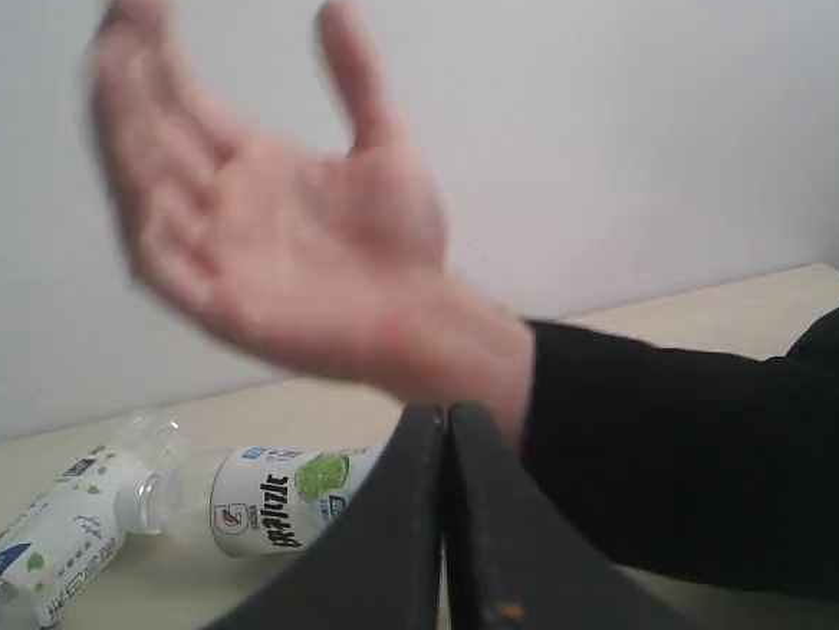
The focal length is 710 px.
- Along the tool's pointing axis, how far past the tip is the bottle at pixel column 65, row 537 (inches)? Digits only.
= 8.8
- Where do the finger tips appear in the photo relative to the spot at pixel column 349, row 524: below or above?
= above
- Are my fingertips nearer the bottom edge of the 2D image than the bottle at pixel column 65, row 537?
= no
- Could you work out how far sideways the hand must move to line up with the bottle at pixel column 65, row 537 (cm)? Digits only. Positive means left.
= +21.0
